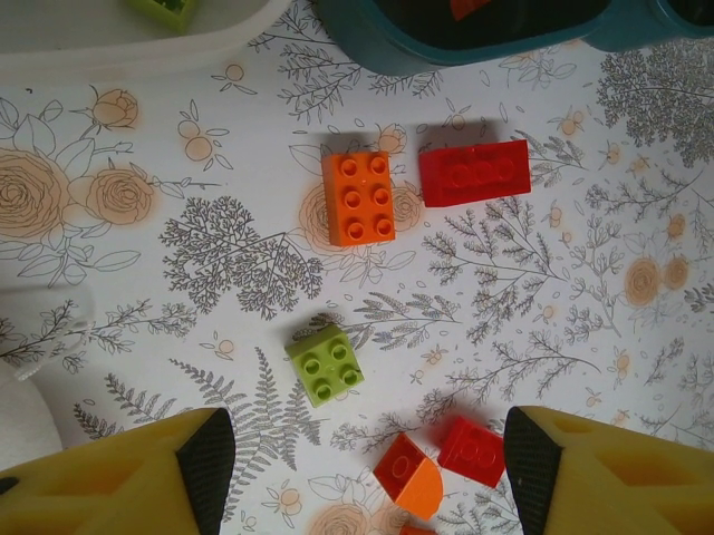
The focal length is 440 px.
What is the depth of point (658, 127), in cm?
32.9
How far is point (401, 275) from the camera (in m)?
0.26
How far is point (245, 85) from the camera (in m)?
0.22
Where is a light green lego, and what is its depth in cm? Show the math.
Pixel: (328, 370)
Opposite edges: (312, 335), (340, 392)
Size in the image = √((340 - 312)² + (392 - 335)²) = 64 px
Physical size ≈ 3.4 cm
Distance from the camera = focal length × physical size / size in the image = 440 × 3.4 / 64 = 23.4 cm
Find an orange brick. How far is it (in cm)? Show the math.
Pixel: (355, 177)
Opposite edges: (354, 153), (363, 243)
Size in the image = √((363 - 354)² + (243 - 153)²) = 90 px
Physical size ≈ 4.7 cm
Distance from the camera = focal length × physical size / size in the image = 440 × 4.7 / 90 = 23.0 cm
